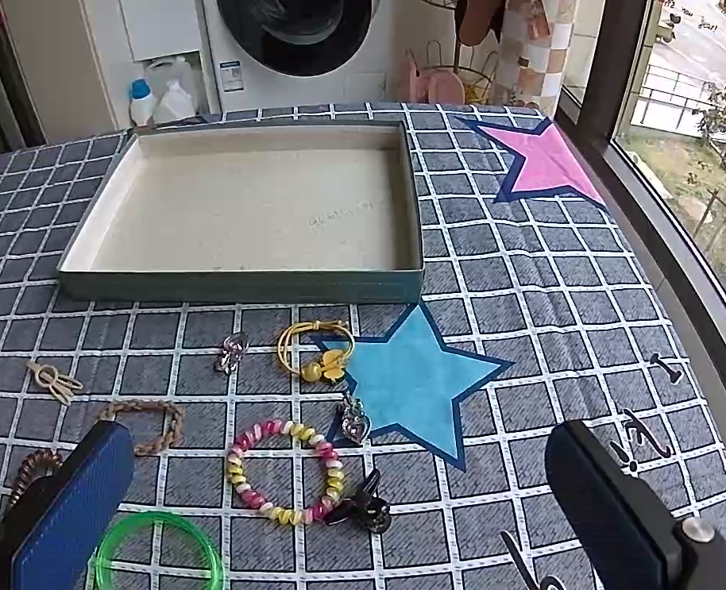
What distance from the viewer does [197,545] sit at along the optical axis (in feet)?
0.809

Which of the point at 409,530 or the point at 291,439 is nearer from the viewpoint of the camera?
the point at 409,530

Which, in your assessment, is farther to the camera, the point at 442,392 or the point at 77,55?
the point at 77,55

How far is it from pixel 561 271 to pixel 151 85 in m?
1.445

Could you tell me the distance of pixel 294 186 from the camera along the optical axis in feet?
1.485

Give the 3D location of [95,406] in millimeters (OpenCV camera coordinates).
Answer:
(-187, 80, 301)

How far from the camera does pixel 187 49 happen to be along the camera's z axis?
4.452 ft

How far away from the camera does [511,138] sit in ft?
1.710

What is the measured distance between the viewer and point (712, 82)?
84.3cm

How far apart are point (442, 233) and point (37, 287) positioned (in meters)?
0.368

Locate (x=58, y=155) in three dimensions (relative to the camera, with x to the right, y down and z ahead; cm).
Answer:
(-38.1, -17.6, 51.1)

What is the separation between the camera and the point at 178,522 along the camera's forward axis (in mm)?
245

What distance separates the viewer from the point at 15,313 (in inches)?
13.88

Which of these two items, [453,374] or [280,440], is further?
[453,374]

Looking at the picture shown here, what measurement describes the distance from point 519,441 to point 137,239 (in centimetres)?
35.4

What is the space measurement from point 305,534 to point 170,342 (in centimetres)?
17.1

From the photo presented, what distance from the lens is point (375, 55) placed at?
56.96 inches
